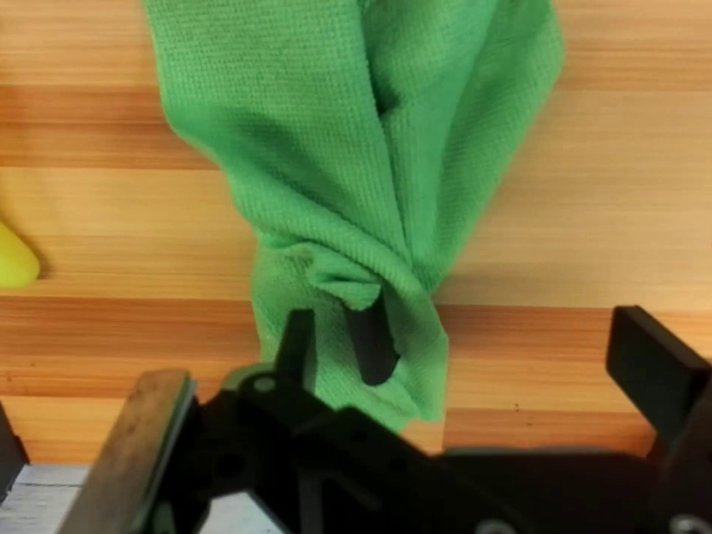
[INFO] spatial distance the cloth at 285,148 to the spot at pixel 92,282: 12.0 cm
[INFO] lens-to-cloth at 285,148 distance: 16.5 cm
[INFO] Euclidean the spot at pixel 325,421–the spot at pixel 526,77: 11.2 cm
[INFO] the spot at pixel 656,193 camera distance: 17.6 cm
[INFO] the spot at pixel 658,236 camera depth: 18.2 cm
